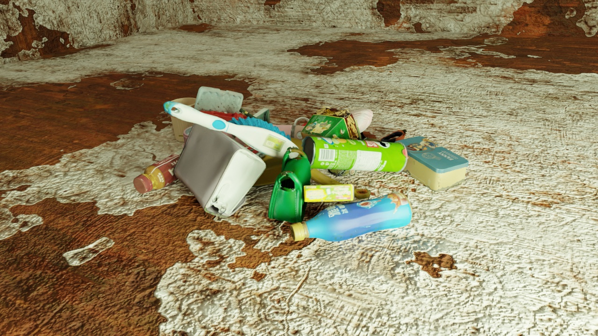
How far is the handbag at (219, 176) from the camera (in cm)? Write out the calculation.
Edge pixels: (184, 145), (251, 187)
Physical span parallel to the image plane ≈ 16.8 cm
Span in the image = √((251 − 184)² + (187 − 145)²) = 79 px
Focal length ≈ 430 px
Depth = focal length × physical span ÷ span in the image = 430 × 16.8 ÷ 79 = 91.4 cm
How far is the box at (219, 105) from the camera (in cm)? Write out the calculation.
Edge pixels: (194, 106), (244, 116)
Physical span parallel to the image plane ≈ 14.4 cm
Span in the image = √((244 − 194)² + (116 − 106)²) = 51 px
Depth = focal length × physical span ÷ span in the image = 430 × 14.4 ÷ 51 = 121.4 cm
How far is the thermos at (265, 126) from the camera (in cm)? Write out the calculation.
Edge pixels: (231, 118), (290, 135)
Physical span parallel to the image plane ≈ 16.0 cm
Span in the image = √((290 − 231)² + (135 − 118)²) = 61 px
Depth = focal length × physical span ÷ span in the image = 430 × 16.0 ÷ 61 = 112.8 cm
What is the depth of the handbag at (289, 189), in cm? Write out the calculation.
Edge pixels: (298, 148), (284, 221)
Physical span parallel to the image plane ≈ 14.4 cm
Span in the image = √((298 − 284)² + (221 − 148)²) = 74 px
Depth = focal length × physical span ÷ span in the image = 430 × 14.4 ÷ 74 = 83.7 cm
